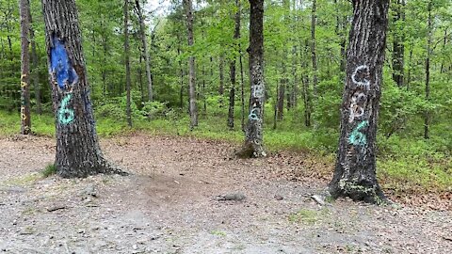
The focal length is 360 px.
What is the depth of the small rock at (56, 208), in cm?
493.4
